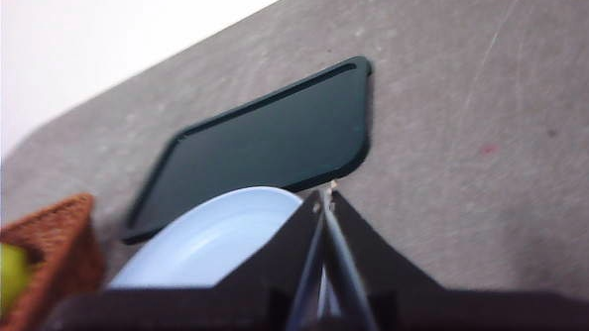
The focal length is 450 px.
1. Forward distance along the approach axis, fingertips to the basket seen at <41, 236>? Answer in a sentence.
The basket seen at <41, 236> lies ahead of the gripper tips, along the gripper axis, by 10.0 inches.
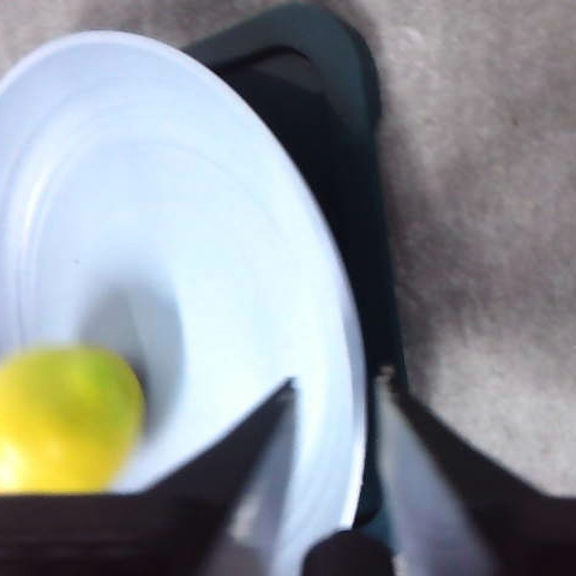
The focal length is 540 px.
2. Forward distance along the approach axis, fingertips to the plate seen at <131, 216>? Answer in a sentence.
The plate seen at <131, 216> lies ahead of the gripper tips, along the gripper axis, by 3.7 inches.
